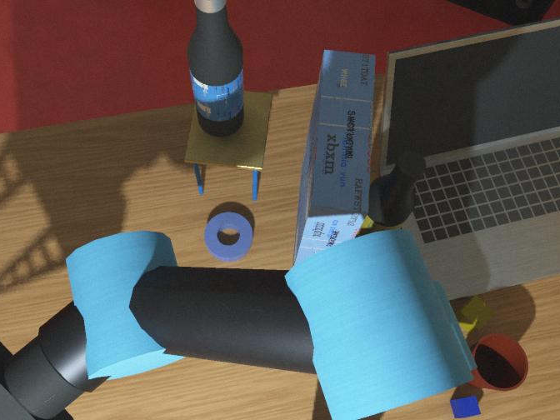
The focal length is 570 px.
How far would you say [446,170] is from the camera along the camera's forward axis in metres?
0.853

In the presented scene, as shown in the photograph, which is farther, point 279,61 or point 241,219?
point 279,61

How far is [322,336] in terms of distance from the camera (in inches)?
14.13

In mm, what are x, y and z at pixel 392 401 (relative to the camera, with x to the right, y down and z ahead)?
(65, 110, 328)

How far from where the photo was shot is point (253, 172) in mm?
744

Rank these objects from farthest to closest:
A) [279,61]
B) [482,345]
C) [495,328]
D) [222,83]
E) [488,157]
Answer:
1. [279,61]
2. [488,157]
3. [495,328]
4. [482,345]
5. [222,83]

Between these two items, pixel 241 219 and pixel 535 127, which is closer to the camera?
pixel 241 219

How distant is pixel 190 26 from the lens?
188.9 centimetres

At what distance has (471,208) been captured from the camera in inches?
32.78

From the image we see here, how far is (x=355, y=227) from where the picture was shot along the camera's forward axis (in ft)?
1.933

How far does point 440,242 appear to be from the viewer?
813 millimetres

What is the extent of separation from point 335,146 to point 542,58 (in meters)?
0.394

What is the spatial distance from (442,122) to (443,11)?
1318mm

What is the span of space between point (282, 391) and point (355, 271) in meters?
0.437

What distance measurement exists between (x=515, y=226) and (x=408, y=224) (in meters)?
0.154

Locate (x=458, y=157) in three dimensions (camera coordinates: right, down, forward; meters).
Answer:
(0.269, -0.080, 0.863)

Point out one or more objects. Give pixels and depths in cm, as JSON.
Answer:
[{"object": "cup", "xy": [498, 363], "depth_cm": 74.4}, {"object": "box", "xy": [337, 154], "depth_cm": 56.6}, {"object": "bottle", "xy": [393, 195], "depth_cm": 65.4}]

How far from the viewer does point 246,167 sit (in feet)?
2.338
